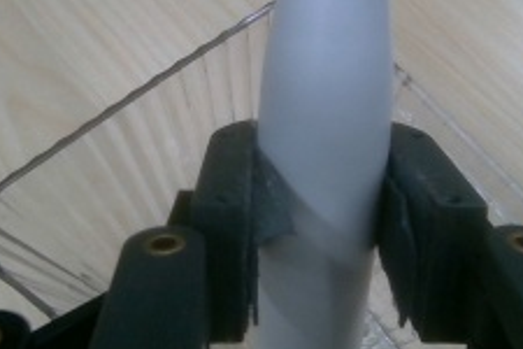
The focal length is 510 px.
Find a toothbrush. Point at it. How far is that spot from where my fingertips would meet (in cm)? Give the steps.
Where the fingertips would meet: at (308, 166), depth ~ 11.2 cm
Toothbrush: at (326, 98), depth ~ 8.4 cm
Forward = object depth - fingertip depth = 8.4 - 11.2 = -2.8 cm
Right of the fingertips ~ 0.1 cm
Down from the fingertips ~ -1.3 cm
Straight-line distance = sqrt(forward**2 + right**2 + down**2) = sqrt((-2.8)**2 + 0.1**2 + (-1.3)**2) = 3.1 cm
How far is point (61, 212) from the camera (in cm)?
21.0
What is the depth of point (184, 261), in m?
0.067
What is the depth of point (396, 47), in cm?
26.1
